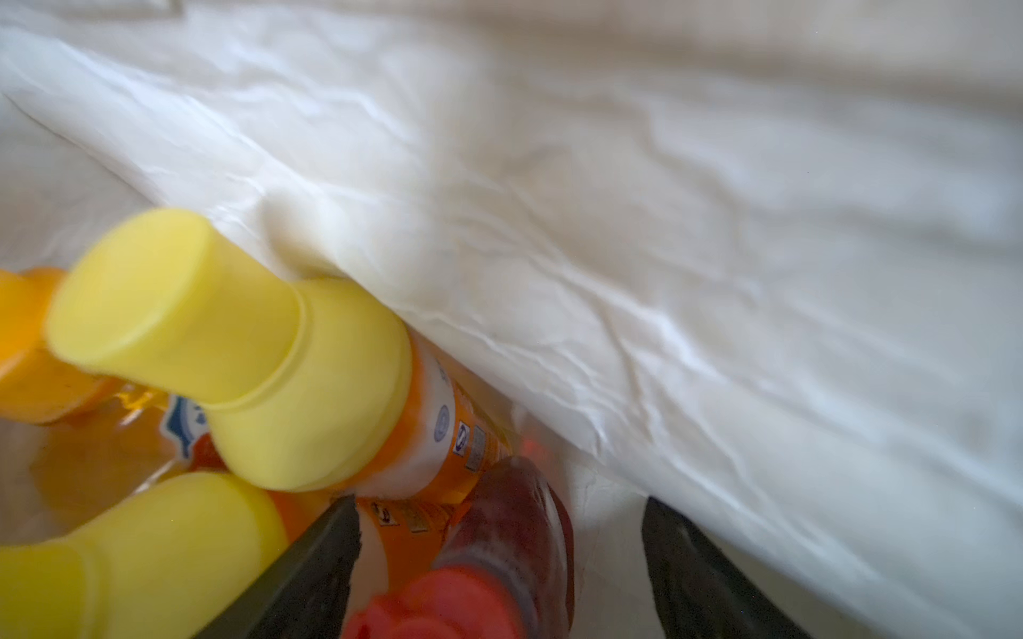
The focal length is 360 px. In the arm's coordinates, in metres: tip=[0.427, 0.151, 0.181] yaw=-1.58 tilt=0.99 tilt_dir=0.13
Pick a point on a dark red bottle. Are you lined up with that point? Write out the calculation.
Dark red bottle: pixel (498, 584)
Spot straight below the gripper: (509, 517)
Error right in the picture ≈ 0.002 m
Error up in the picture ≈ -0.013 m
Picture right, in the arm's axes = (cos(yaw), sin(yaw)) = (cos(-1.58), sin(-1.58)) = (-0.009, -1.000)
Picture up, in the arm's axes = (-sin(yaw), cos(yaw)) = (1.000, -0.009)
Move = error right × picture right + error up × picture up = 0.002 × (-0.009, -1.000) + (-0.013) × (1.000, -0.009) = (-0.013, -0.002) m
New position = tip + move = (0.427, 0.151) + (-0.013, -0.002) = (0.414, 0.149) m
Length of the move = √((-0.013)² + (-0.002)²) = 0.013 m
Lined up (within 0.02 m)? 0.013 < 0.02, so yes
